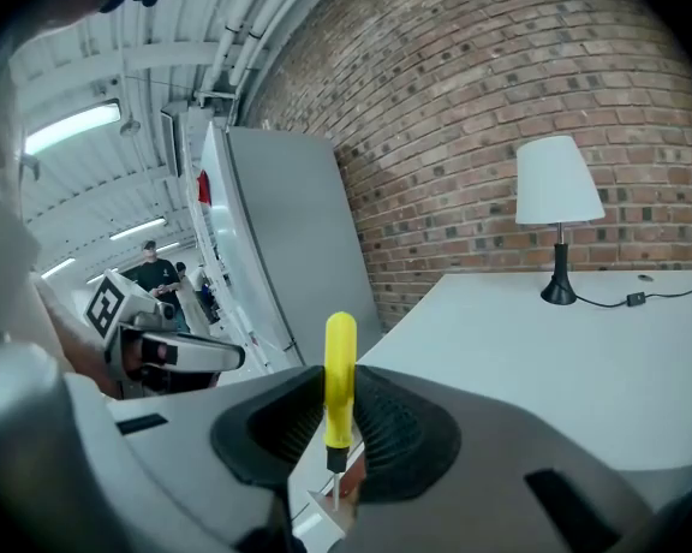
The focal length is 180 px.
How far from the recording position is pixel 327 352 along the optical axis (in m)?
0.112

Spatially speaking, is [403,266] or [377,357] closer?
[377,357]

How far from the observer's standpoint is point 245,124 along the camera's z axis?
142.1 centimetres

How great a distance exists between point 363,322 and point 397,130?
896mm

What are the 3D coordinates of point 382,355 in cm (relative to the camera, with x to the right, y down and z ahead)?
(8.0, 17.0, 37.1)

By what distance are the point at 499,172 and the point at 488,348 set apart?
0.554 meters

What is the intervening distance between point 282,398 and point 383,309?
1.011m

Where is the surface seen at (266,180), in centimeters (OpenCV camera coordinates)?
(-28.7, -34.7, 58.3)

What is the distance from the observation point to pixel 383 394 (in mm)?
76

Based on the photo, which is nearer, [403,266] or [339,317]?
[339,317]

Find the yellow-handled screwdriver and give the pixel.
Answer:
(339, 373)

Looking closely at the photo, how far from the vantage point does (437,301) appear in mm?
526

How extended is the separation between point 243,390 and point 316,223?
2.375ft

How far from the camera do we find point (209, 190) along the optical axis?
0.600 metres

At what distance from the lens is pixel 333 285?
0.783 m

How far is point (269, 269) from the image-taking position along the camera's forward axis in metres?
0.593

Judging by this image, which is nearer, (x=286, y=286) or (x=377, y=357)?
(x=377, y=357)

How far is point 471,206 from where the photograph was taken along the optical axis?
0.554 metres
